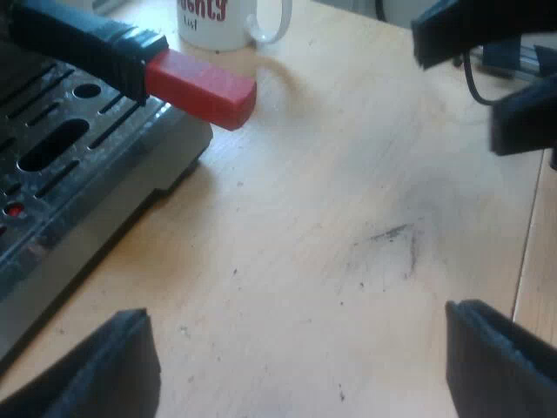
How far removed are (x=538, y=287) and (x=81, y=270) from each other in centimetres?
30.6

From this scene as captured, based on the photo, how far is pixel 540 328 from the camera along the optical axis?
0.34 m

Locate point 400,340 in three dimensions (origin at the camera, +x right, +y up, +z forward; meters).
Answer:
(0.071, -0.073, 0.328)

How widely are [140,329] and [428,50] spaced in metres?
0.19

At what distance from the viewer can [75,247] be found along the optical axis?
12.04 inches

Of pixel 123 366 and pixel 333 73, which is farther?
pixel 333 73

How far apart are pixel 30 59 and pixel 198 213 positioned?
166mm

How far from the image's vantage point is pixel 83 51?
245 mm

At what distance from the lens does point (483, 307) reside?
0.11 metres

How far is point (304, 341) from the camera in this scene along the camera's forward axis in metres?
0.32

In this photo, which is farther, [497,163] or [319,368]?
[497,163]

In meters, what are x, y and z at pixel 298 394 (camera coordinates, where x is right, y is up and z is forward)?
(0.007, -0.097, 0.299)

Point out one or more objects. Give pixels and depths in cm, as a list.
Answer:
- white mug [228, 22]: 51.1 cm
- wooden table [348, 218]: 39.5 cm

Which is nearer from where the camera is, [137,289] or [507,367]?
[507,367]

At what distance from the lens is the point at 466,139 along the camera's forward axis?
0.47m

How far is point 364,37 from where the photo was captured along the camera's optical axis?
1.908 feet

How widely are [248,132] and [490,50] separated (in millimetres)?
290

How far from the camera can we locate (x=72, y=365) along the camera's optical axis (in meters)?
0.09
